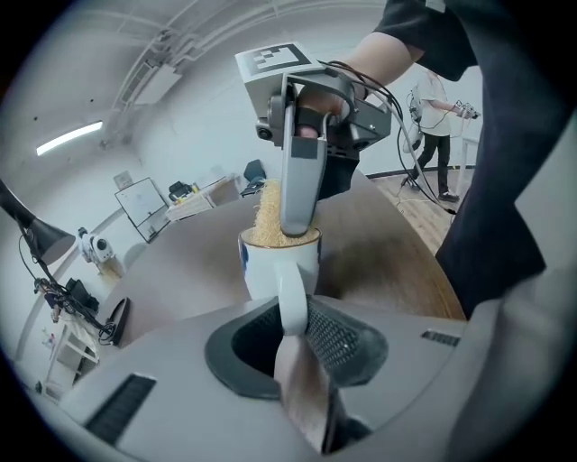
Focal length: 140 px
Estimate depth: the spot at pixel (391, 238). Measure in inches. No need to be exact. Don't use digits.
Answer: seven inches
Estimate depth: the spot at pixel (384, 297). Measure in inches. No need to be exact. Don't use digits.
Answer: five inches
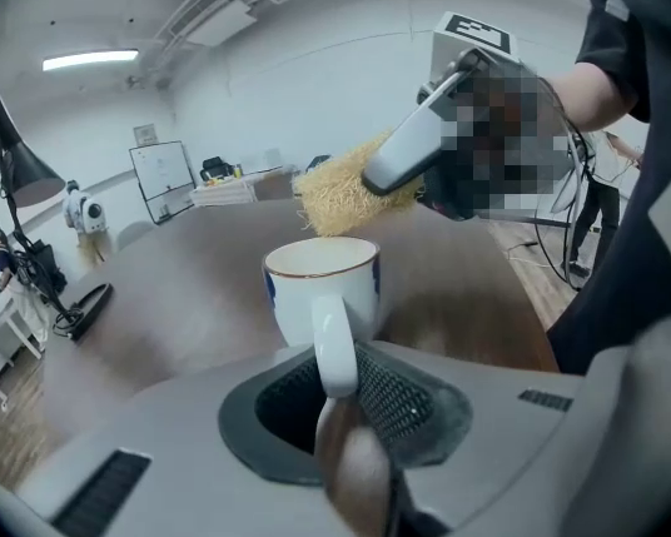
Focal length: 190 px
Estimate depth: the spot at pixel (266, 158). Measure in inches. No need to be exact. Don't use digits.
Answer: seventy-eight inches
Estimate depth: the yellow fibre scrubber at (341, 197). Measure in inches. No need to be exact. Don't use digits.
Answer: four inches
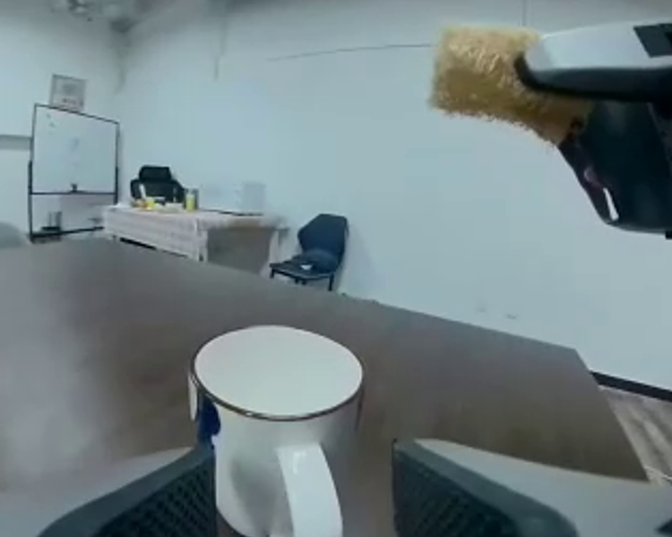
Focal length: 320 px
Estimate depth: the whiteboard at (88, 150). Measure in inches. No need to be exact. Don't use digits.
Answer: one hundred eighteen inches
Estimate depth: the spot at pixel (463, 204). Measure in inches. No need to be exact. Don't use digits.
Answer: eighty-six inches
